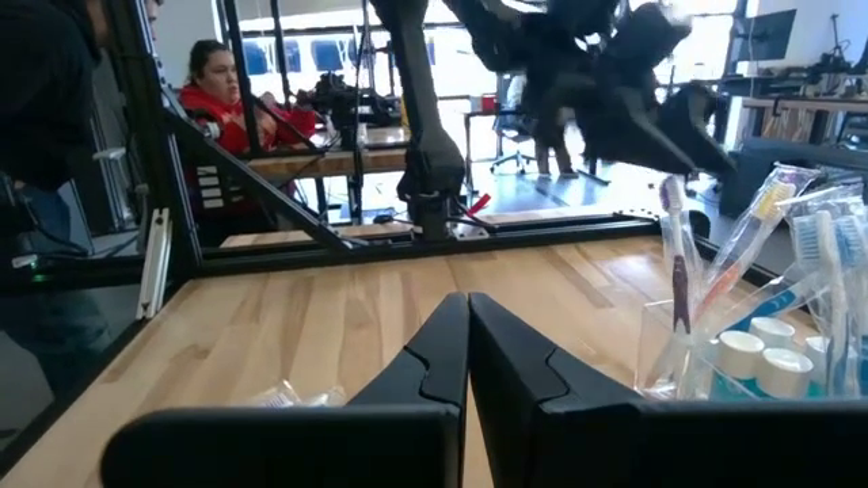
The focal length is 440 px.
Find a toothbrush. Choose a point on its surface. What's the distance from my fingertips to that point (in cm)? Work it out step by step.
Where the fingertips would meet: pixel (474, 314), depth ≈ 10.9 cm
Toothbrush: pixel (764, 216), depth ≈ 31.0 cm
Ahead = object depth − fingertip depth = 31.0 − 10.9 = 20.1 cm
Right of the fingertips ≈ 22.6 cm
Down from the fingertips ≈ -3.5 cm
Straight-line distance = √(ahead² + right² + down²) = √(20.1² + 22.6² + (-3.5)²) = 30.4 cm
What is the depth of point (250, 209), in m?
1.71
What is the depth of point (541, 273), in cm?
58.9
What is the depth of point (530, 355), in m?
0.07
